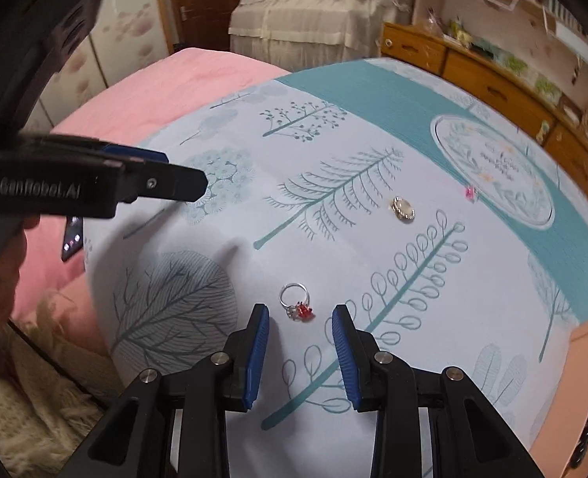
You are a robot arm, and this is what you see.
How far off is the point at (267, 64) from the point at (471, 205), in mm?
885 mm
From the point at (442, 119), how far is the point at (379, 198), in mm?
210 mm
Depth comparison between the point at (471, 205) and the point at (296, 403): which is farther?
the point at (471, 205)
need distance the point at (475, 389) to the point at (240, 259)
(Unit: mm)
141 mm
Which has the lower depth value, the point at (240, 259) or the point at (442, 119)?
the point at (240, 259)
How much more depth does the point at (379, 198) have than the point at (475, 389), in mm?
123 mm
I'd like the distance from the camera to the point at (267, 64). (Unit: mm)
733 mm
